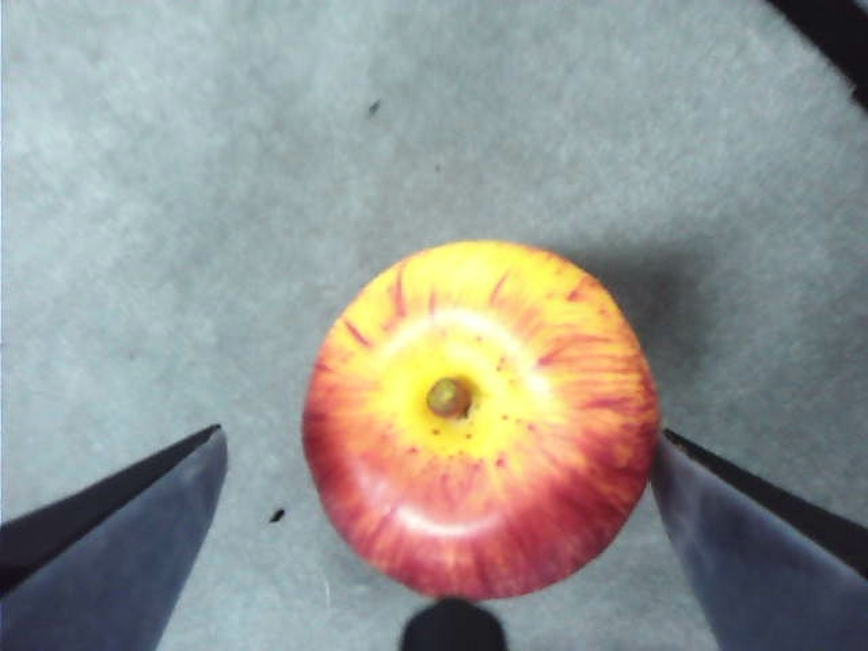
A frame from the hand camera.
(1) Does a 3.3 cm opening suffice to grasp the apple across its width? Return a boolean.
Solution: false
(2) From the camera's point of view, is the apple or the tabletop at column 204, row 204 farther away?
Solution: the tabletop
